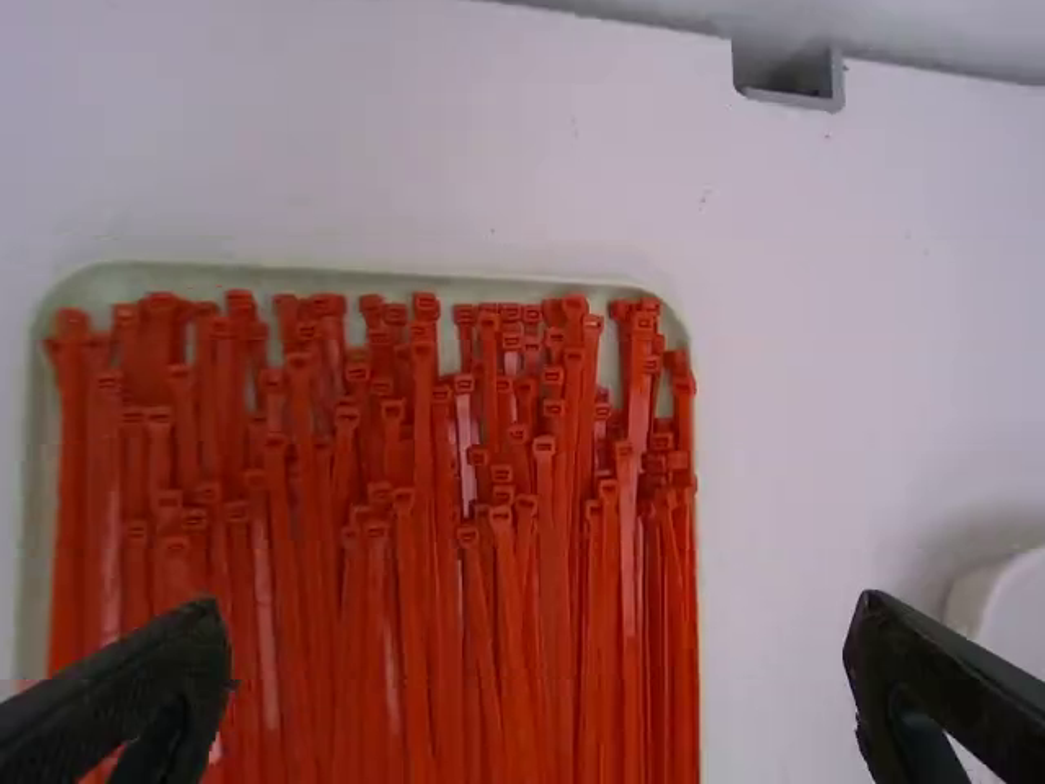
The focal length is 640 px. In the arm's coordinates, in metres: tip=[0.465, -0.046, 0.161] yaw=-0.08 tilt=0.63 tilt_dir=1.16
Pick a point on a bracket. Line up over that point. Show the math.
Bracket: pixel (789, 74)
Where the gripper would land: (440, 540)
Gap right in the image ≈ 0.192 m
Gap up in the image ≈ 0.249 m
Image right, in the arm's axes = (cos(yaw), sin(yaw)) = (cos(-0.08), sin(-0.08)) = (0.997, -0.080)
Image up, in the arm's axes = (-sin(yaw), cos(yaw)) = (0.080, 0.997)
Move = gap right × image right + gap up × image up = 0.192 × (0.997, -0.080) + 0.249 × (0.080, 0.997) = (0.211, 0.233) m
Target = tip + move = (0.465, -0.046) + (0.211, 0.233) = (0.676, 0.187) m
Length of the move = √(0.211² + 0.233²) = 0.314 m
Lined up to begin with (within 0.02 m)? 0.314 ≥ 0.02, so no
